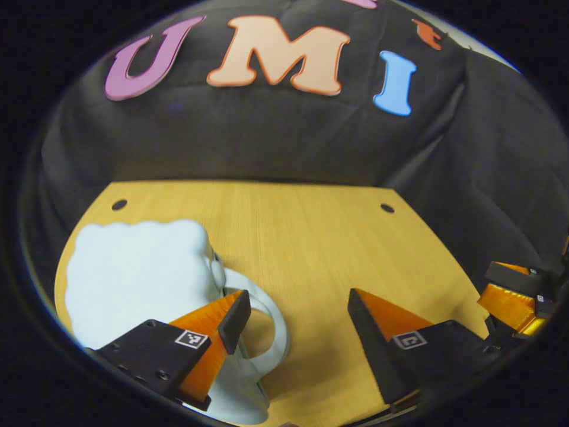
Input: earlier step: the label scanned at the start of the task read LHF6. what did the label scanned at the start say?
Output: the label read LHF6.
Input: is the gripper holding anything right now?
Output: no, its jaws are open and nothing is gripped between them.
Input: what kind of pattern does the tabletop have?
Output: light wood grain
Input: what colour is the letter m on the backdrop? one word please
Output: peach
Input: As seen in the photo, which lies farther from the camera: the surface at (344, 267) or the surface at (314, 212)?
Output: The surface at (314, 212).
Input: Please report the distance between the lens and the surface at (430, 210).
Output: 68 centimeters.
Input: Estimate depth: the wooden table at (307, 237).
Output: 42 centimeters.
